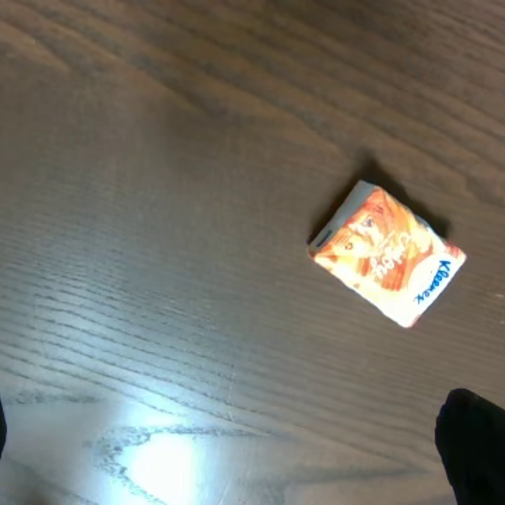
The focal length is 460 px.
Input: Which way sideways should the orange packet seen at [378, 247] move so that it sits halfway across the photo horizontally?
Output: Left.
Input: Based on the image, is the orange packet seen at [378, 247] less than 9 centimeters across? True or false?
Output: True.
